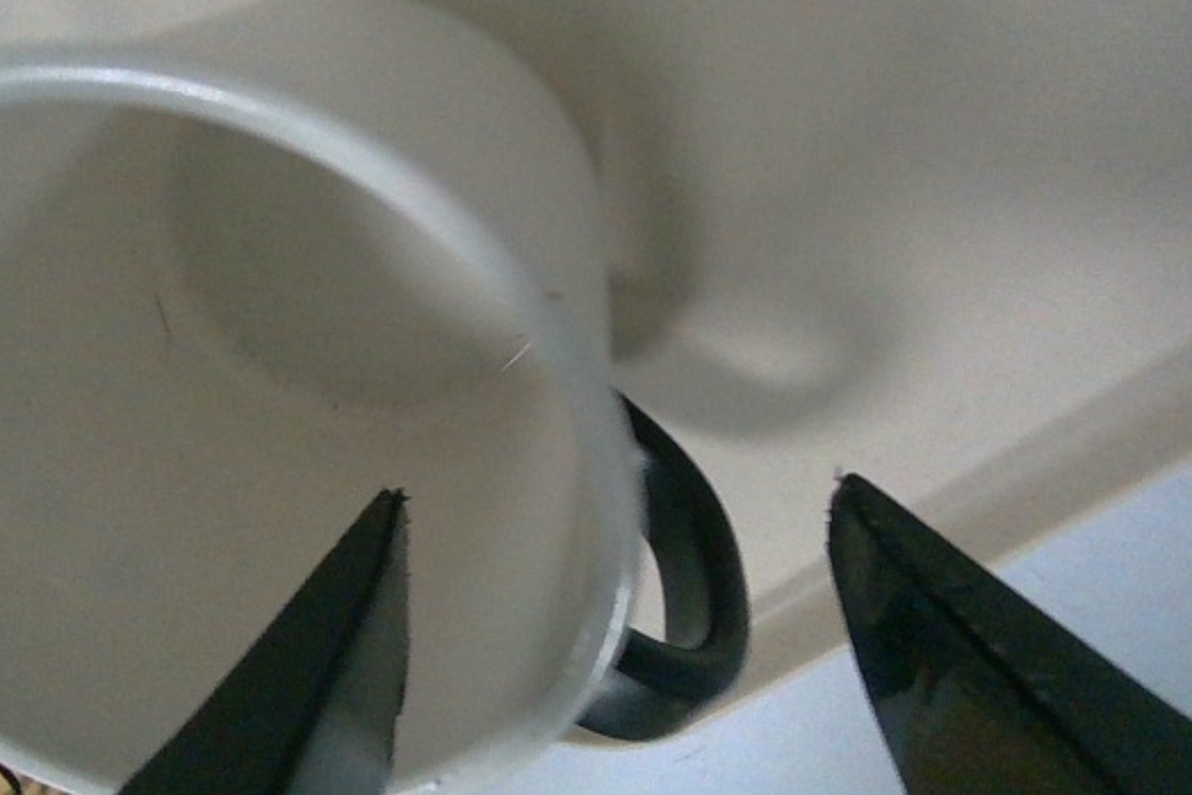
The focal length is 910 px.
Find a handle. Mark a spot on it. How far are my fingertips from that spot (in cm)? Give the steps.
Where the fingertips would meet: pixel (576, 501), depth ≈ 10.0 cm
Handle: pixel (691, 591), depth ≈ 12.4 cm
Forward = object depth - fingertip depth = 12.4 - 10.0 = 2.4 cm
Right of the fingertips ≈ 1.8 cm
Down from the fingertips ≈ 1.8 cm
Total distance = √(forward² + right² + down²) = √(2.4² + 1.8² + 1.8²) = 3.5 cm
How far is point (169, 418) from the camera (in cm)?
15.7
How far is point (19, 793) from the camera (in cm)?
23.0
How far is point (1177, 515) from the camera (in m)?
0.18
